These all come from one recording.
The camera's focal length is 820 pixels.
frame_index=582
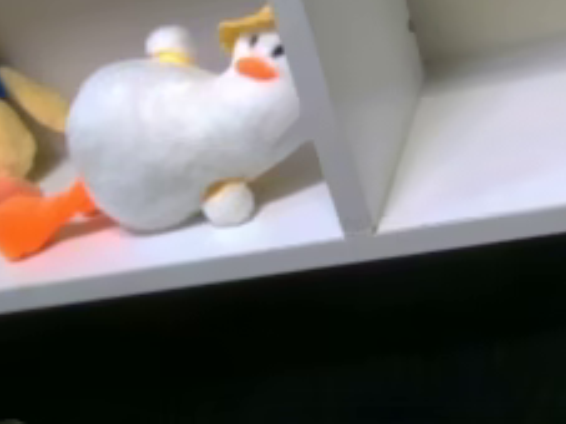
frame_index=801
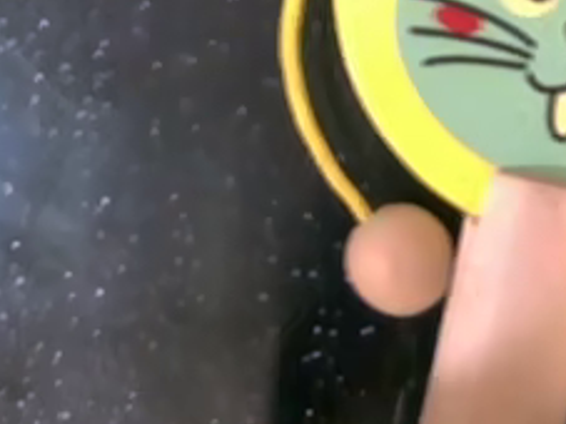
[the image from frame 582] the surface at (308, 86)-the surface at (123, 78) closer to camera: surface at (308, 86)
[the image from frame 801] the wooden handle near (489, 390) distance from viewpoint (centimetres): 7
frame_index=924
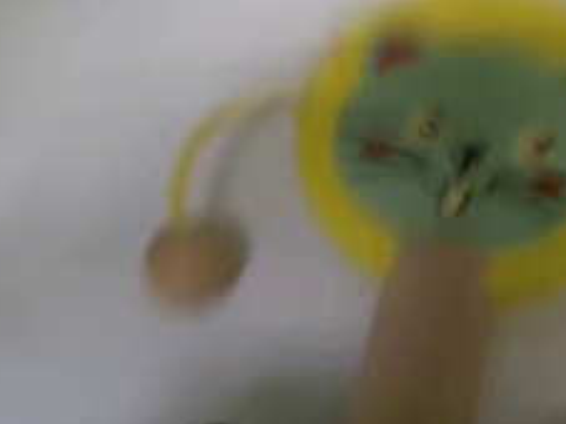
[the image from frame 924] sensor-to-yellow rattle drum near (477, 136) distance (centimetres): 12
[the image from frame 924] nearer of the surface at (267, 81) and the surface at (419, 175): surface at (419, 175)
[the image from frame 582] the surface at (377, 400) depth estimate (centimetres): 37
